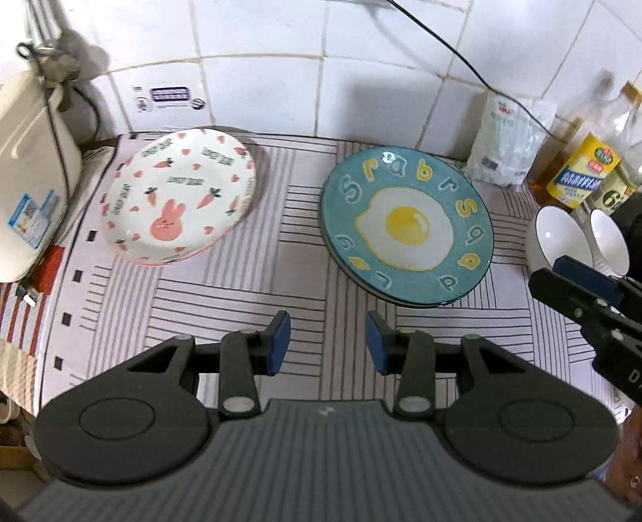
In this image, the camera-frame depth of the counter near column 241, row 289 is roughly 28.7cm.
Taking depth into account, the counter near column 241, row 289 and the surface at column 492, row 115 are 36.7cm apart.
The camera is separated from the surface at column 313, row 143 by 38.8cm.
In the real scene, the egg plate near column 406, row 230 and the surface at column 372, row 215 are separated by 4.4cm, point to point.
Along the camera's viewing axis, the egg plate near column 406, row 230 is 33.6cm out.
